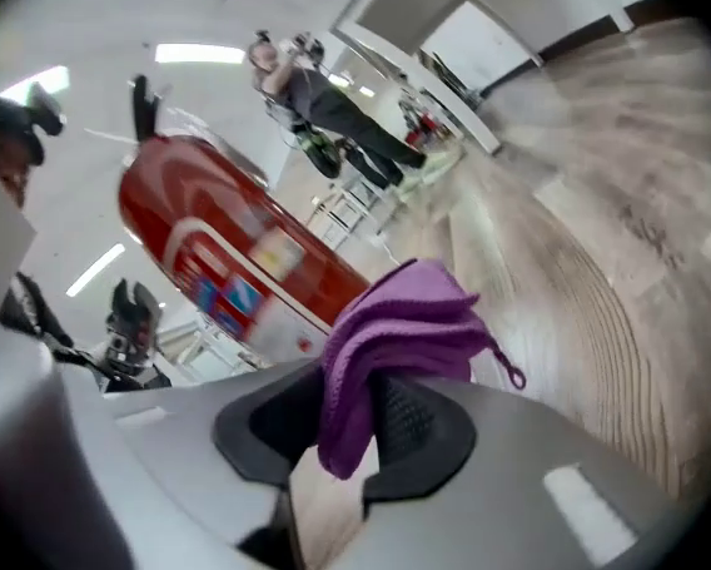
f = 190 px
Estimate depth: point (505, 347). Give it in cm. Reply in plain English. From where the picture was taken, point (505, 347) is about 17.8 centimeters away.
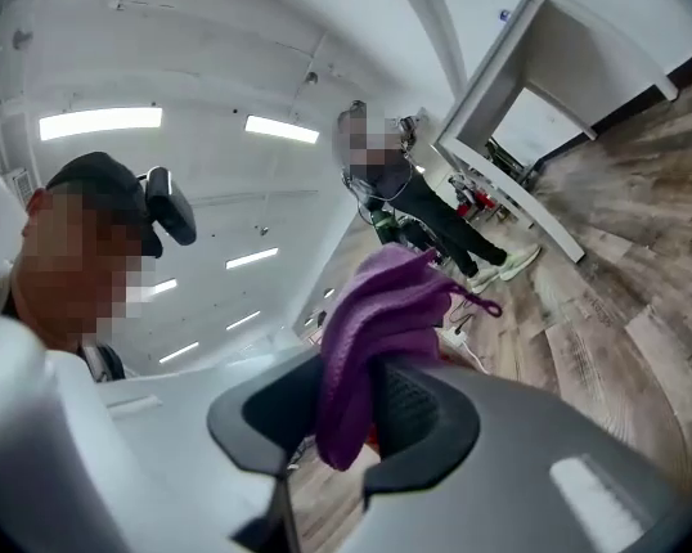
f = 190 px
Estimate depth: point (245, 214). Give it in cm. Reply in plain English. From where the picture was taken, point (245, 214) is about 352.9 centimeters away.
